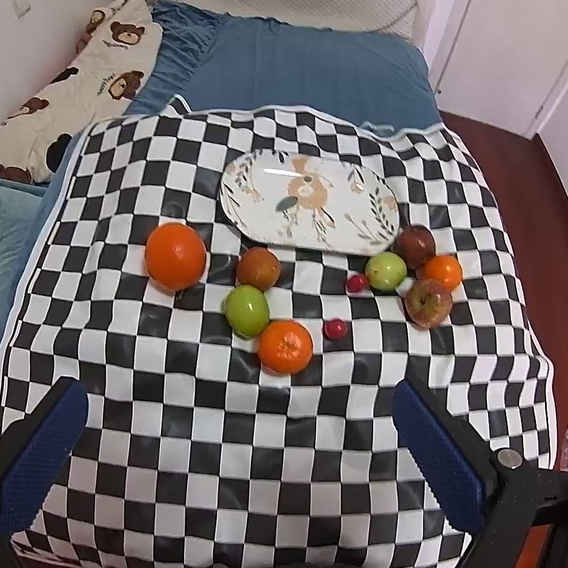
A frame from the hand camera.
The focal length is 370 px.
**Question:** Seen from the wrist camera, is moving the small tangerine toward the reddish-brown apple at pixel (258,268) a move to the right or to the left?
**Answer:** Left.

**Question:** From this view, does the green apple at pixel (246,310) appear wider than 0.1 m? Return a boolean.
**Answer:** False

**Question:** right or left: where does the large orange at pixel (175,257) have to go to get to the small tangerine?
**Answer:** Right.

**Question:** In the photo, does the reddish-brown apple at pixel (258,268) lie right or left of the dark red apple at pixel (415,247)?
**Answer:** Left.

**Question:** From the camera's view, compared with the green apple at pixel (246,310), is the small tangerine right or left?
**Answer:** Right.

**Question:** Which way along the image's horizontal axis does the black-and-white checkered cloth at pixel (236,435) need to go to meet the small tangerine? Reply with left or right.
**Answer:** Right.

**Question:** Relative position in the image: is the reddish-brown apple at pixel (258,268) right or left of the red-green apple at pixel (428,303)?
**Answer:** Left.

**Question:** Is the reddish-brown apple at pixel (258,268) narrow enough to fit between gripper fingers that open to 0.1 m? Return a boolean.
**Answer:** True

